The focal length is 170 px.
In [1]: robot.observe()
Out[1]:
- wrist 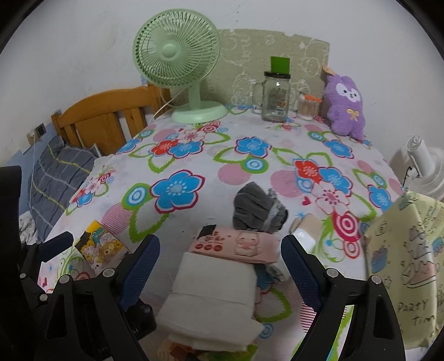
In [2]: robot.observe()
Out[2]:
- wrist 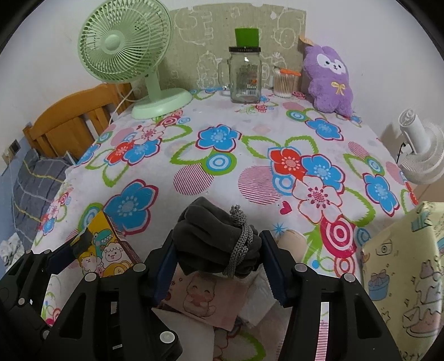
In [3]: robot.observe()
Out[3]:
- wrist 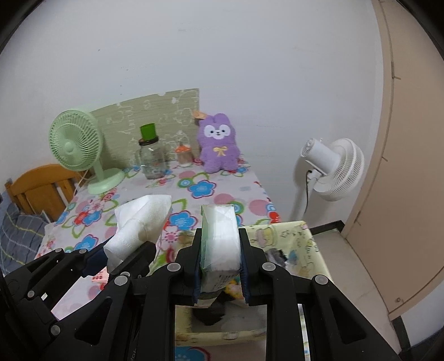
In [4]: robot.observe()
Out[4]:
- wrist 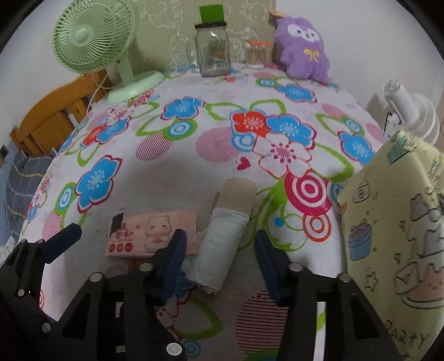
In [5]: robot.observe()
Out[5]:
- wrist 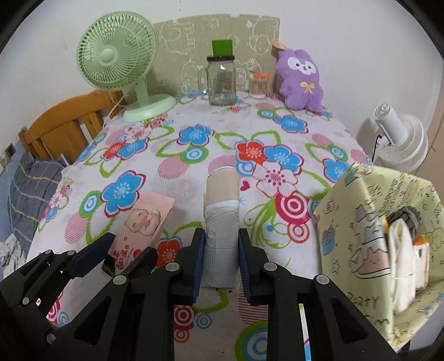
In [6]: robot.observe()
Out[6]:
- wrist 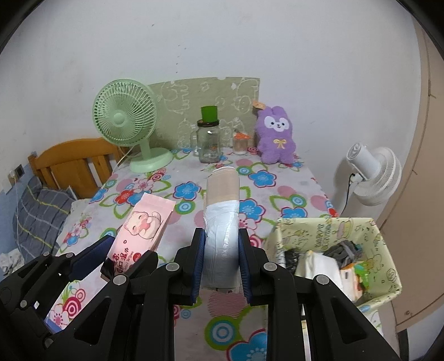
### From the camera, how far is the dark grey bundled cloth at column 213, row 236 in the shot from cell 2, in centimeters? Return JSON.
{"estimate_cm": 9.6}

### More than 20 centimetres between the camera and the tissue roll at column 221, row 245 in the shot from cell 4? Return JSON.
{"estimate": false}

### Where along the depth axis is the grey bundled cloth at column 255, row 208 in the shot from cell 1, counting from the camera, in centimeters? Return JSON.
{"estimate_cm": 17.7}

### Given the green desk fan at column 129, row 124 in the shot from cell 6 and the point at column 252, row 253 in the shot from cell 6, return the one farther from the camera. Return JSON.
{"estimate": "green desk fan at column 129, row 124 in the shot from cell 6"}

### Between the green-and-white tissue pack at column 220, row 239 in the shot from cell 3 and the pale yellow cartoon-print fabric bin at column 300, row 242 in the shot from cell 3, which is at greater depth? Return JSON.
{"estimate": "pale yellow cartoon-print fabric bin"}

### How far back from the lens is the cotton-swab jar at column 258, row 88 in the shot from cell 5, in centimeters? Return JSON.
{"estimate_cm": 45.3}

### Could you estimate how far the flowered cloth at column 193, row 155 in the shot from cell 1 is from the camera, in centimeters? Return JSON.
{"estimate_cm": 32.9}

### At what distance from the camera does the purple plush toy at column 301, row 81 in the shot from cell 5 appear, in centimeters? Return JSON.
{"estimate_cm": 38.1}

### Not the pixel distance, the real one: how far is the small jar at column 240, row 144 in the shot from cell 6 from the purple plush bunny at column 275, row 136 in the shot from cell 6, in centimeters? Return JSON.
{"estimate_cm": 12.9}

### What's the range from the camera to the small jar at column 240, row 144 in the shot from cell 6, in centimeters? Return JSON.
{"estimate_cm": 60.6}

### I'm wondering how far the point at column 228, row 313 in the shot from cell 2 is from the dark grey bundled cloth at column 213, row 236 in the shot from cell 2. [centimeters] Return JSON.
{"estimate_cm": 6.5}

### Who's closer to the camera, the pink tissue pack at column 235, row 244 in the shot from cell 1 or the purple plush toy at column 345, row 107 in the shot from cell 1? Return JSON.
{"estimate": "pink tissue pack"}

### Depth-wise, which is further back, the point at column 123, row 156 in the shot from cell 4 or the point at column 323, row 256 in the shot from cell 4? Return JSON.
{"estimate": "point at column 123, row 156 in the shot from cell 4"}

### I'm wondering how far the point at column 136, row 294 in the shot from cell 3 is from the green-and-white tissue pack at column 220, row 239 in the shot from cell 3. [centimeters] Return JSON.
{"estimate_cm": 5.4}

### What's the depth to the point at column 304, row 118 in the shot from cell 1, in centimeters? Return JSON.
{"estimate_cm": 47.6}

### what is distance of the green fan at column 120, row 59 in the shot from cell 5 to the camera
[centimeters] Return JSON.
{"estimate_cm": 26.1}

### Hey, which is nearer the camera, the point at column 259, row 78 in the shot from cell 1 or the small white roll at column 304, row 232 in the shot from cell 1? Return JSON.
{"estimate": "small white roll at column 304, row 232 in the shot from cell 1"}

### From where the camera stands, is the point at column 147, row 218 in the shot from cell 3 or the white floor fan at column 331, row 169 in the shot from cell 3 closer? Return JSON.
{"estimate": "point at column 147, row 218 in the shot from cell 3"}

